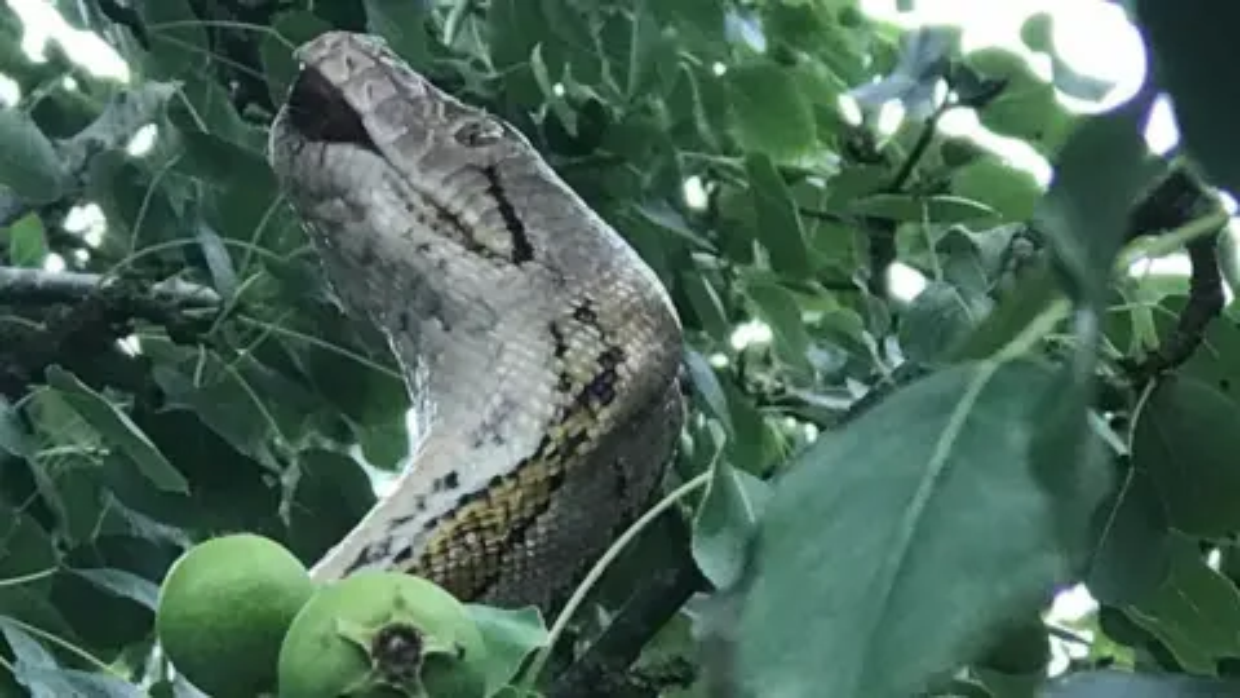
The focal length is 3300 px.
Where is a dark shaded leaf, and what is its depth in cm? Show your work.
Pixel: (1096, 197)
Endpoints: (1070, 290), (1127, 104)
Apparent size = sqrt((1127 - 1070)^2 + (290 - 104)^2) = 195 px
Physical size ≈ 4.0 cm
Depth = focal length * physical size / apparent size = 3300 * 4.0 / 195 = 67.7 cm
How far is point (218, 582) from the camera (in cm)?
81.5
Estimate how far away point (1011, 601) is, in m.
0.726
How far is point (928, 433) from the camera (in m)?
0.775
